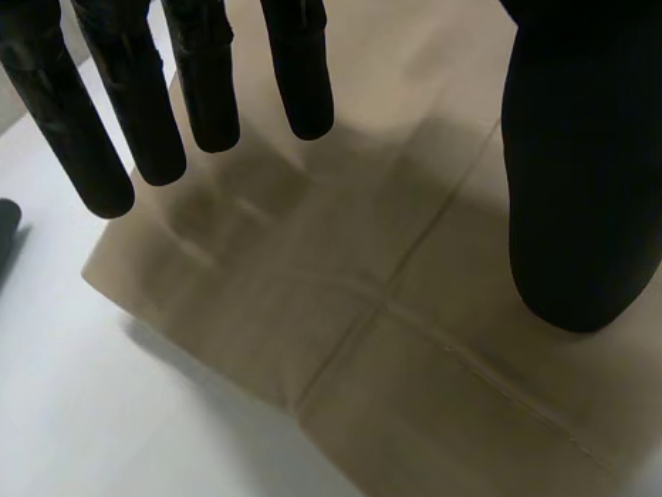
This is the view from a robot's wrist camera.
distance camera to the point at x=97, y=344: 8.7 in
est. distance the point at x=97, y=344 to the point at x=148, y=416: 2.0 in
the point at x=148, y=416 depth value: 7.3 in
